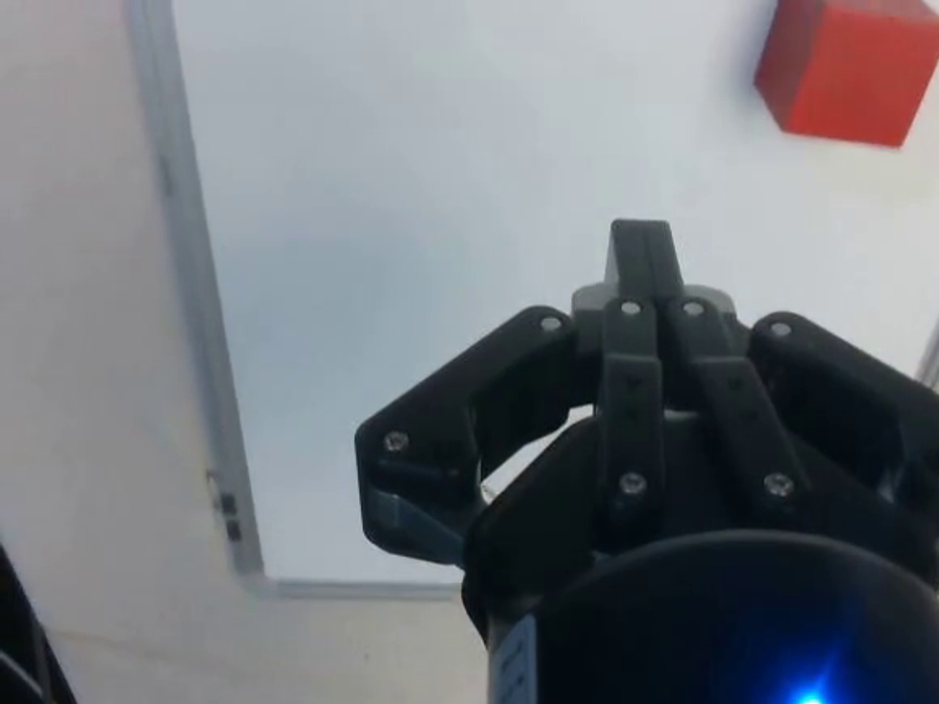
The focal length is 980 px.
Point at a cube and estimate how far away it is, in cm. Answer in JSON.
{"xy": [847, 65], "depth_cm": 36.2}
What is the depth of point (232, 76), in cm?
42.0
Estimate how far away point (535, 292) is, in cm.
49.0
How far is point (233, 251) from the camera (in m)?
0.476
